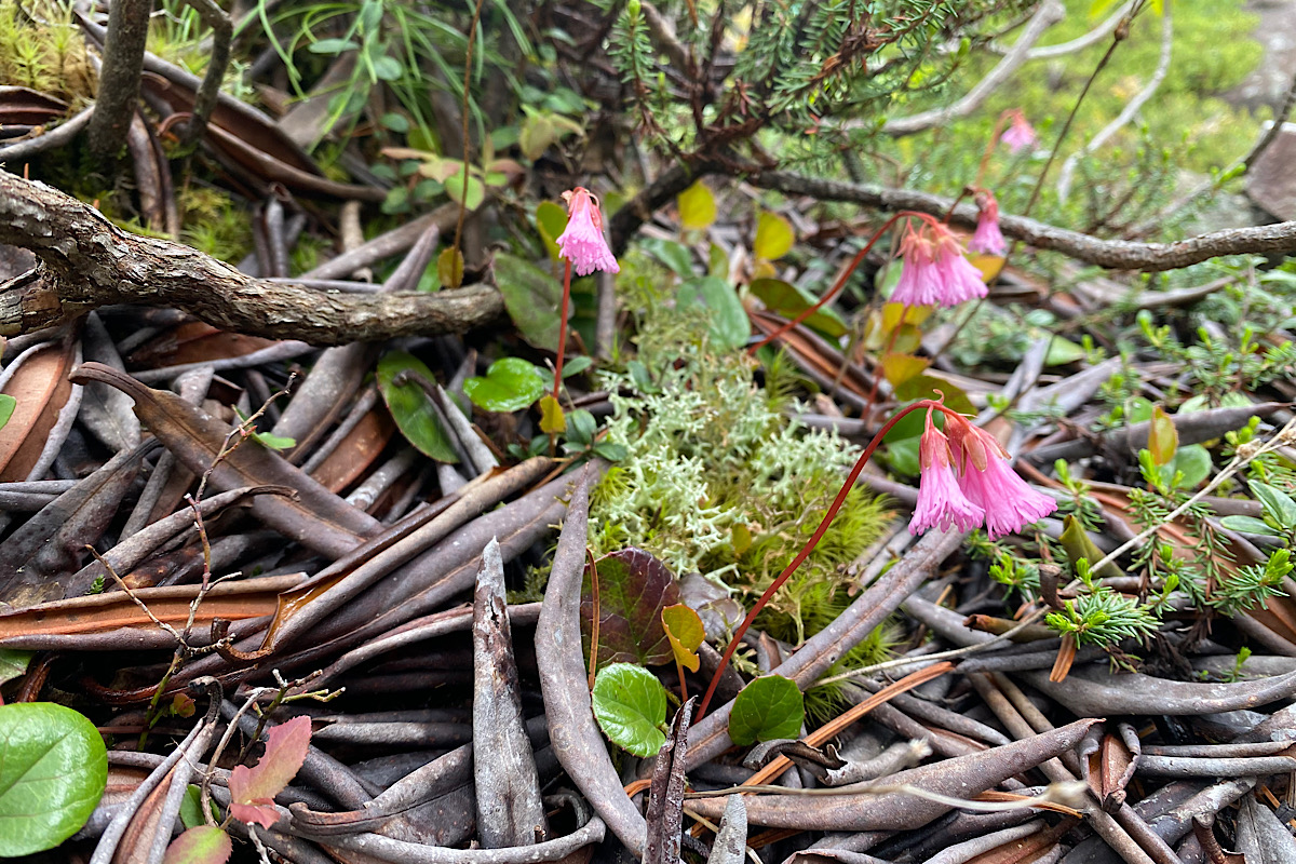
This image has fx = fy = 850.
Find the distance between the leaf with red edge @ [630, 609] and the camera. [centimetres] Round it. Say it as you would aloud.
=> twenty centimetres
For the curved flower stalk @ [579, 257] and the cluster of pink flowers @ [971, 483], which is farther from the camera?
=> the curved flower stalk
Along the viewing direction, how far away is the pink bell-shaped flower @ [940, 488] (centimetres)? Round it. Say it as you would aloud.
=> eighteen centimetres
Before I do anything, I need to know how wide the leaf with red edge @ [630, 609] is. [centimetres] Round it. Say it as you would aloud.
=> three centimetres
